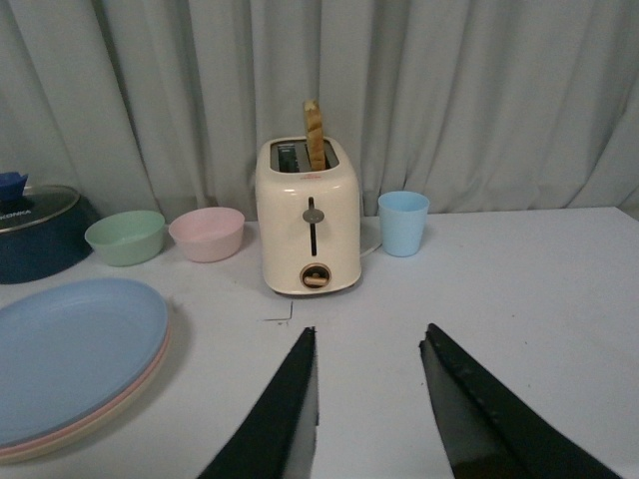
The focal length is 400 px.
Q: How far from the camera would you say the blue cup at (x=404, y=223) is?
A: about 57.6 centimeters
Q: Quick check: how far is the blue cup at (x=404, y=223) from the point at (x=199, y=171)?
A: about 33.9 centimeters
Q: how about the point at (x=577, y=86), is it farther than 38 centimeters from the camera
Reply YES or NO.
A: YES
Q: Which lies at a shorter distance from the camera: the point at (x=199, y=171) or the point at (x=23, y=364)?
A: the point at (x=23, y=364)
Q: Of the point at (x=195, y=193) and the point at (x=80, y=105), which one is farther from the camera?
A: the point at (x=195, y=193)
